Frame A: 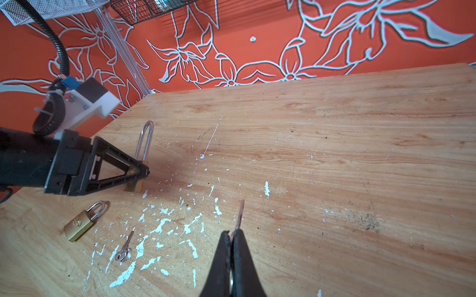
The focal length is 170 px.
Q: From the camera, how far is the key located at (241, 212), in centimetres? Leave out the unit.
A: 26.6
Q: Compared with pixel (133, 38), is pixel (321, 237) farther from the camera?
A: no
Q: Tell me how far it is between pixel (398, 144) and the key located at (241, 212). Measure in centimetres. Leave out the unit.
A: 28.7
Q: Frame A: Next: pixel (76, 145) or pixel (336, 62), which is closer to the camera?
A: pixel (76, 145)
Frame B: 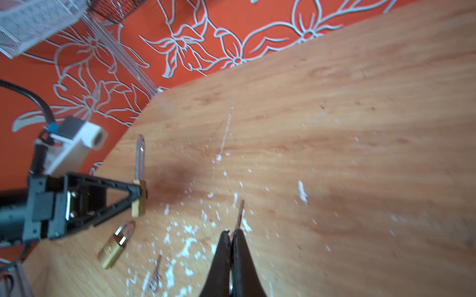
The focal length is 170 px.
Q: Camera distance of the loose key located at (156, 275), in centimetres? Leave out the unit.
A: 25.9
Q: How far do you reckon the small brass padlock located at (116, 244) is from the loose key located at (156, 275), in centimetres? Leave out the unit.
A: 12.0
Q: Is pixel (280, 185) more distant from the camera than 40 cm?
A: no
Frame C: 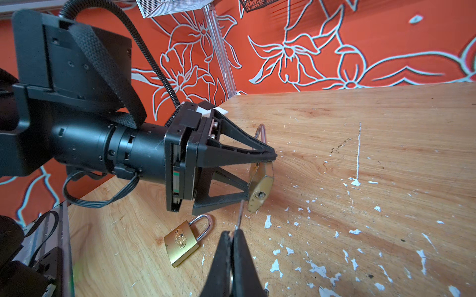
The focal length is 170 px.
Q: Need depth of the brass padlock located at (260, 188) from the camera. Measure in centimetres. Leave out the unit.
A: 16.4
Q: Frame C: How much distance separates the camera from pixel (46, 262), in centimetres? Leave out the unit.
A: 29.7
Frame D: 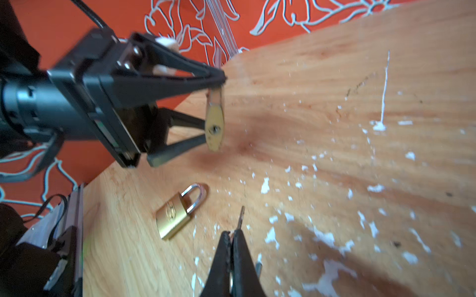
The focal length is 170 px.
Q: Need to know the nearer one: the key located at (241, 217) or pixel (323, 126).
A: key located at (241, 217)
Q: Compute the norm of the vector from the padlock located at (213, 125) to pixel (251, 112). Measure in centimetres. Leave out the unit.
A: 20.5
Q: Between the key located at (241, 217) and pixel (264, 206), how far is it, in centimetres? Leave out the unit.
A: 2.8
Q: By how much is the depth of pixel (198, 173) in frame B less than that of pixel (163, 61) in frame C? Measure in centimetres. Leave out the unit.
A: 26.9
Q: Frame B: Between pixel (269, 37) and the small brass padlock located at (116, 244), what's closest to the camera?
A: small brass padlock located at (116, 244)
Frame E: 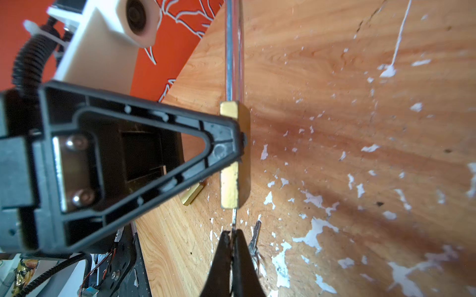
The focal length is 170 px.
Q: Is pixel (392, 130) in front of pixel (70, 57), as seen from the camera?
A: no
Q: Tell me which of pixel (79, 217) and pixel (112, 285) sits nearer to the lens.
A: pixel (79, 217)
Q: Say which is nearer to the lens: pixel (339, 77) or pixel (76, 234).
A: pixel (76, 234)
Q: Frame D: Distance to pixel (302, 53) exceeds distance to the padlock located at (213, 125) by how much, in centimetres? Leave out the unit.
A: 28.0
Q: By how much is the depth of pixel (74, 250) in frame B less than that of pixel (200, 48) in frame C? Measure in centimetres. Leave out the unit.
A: 32.3
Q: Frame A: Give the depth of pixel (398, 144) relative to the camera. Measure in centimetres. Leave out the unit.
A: 28.3
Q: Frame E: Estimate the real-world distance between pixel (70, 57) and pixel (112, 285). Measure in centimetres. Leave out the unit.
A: 34.8
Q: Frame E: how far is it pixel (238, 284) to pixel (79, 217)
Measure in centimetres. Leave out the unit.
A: 6.6
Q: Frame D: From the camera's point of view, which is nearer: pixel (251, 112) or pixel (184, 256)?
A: pixel (184, 256)
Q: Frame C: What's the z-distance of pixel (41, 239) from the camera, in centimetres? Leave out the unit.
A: 36.3
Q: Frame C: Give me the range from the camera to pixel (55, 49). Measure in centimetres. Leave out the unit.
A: 11.5
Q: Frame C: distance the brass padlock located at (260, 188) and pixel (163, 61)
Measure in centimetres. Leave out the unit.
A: 62.8
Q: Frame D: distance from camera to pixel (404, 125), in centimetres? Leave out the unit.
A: 17.4
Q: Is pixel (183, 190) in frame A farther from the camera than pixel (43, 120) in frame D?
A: yes
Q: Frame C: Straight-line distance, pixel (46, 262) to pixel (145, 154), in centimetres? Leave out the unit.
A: 34.8
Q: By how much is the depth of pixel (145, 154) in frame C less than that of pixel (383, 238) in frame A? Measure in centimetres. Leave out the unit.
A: 4.6
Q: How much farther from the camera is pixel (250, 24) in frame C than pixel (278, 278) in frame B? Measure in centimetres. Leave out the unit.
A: 45.3
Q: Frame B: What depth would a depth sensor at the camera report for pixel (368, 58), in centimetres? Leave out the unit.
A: 31.4
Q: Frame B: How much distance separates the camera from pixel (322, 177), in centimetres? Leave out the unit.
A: 22.8
